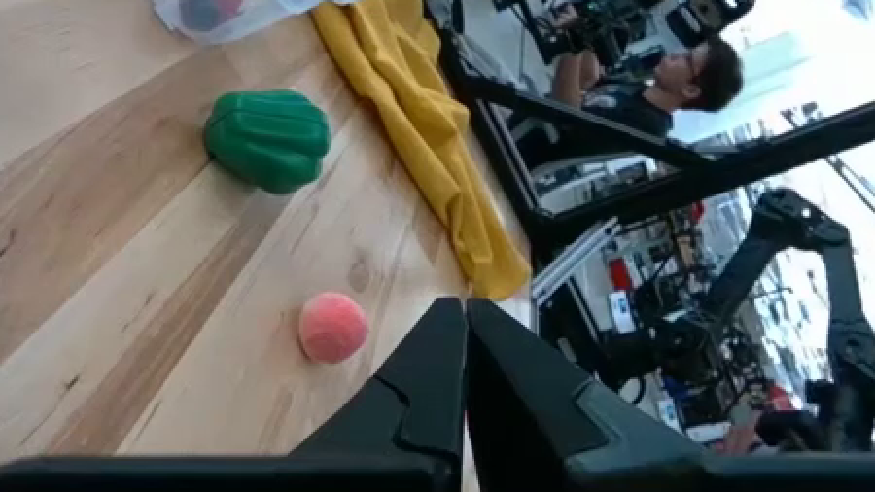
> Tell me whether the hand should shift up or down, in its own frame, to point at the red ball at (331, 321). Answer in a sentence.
The gripper should go down.
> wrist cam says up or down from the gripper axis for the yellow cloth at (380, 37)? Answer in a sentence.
Nudge it up.
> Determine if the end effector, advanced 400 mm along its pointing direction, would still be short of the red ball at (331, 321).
no
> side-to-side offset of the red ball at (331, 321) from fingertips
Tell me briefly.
Something like 52 mm to the left.
